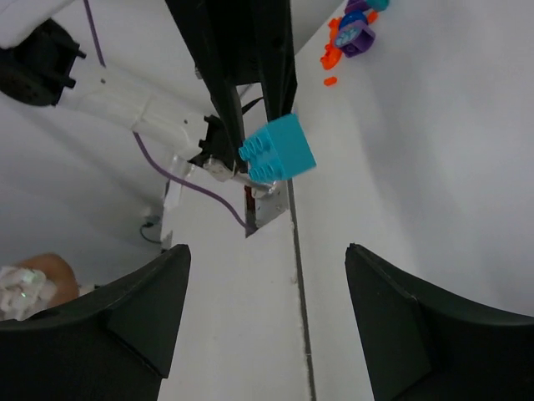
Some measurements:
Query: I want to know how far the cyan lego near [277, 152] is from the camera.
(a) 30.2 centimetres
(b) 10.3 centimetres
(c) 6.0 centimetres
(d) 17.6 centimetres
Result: (d) 17.6 centimetres
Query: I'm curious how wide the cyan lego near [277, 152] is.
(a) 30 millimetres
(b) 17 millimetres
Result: (a) 30 millimetres
